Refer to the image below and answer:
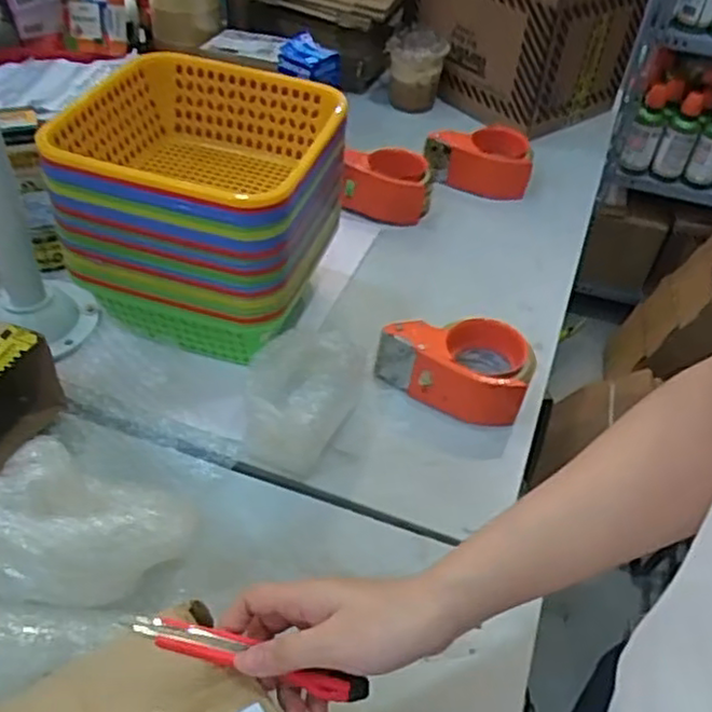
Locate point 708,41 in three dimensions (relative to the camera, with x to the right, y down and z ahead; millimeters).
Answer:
(739, -660, 1519)

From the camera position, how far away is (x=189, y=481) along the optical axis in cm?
61.3

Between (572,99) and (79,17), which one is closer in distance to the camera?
(79,17)

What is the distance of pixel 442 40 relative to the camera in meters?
1.160

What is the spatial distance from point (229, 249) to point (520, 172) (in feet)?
1.811

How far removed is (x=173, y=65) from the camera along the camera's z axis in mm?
729

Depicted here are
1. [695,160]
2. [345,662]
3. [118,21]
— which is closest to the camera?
[345,662]

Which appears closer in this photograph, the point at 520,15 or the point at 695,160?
the point at 520,15

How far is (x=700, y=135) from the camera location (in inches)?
65.29

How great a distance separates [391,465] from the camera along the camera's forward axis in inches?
26.02

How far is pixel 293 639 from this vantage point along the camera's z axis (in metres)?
0.389

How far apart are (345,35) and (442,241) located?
1.357 feet

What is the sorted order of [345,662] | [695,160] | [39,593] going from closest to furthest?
[345,662] < [39,593] < [695,160]

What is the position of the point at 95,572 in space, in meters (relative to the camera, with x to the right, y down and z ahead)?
(-0.171, 0.142, 0.476)

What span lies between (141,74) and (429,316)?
398 millimetres

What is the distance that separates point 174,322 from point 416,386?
0.790 feet

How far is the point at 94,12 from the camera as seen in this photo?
3.267ft

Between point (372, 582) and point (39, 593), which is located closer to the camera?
point (372, 582)

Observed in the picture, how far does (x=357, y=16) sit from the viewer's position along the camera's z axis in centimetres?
115.2

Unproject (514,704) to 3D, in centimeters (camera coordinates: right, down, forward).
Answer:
(11.2, 24.7, 51.3)

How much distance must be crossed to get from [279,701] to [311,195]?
0.401 metres

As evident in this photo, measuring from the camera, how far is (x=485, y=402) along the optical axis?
691 millimetres

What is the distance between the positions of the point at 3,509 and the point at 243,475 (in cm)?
21.2
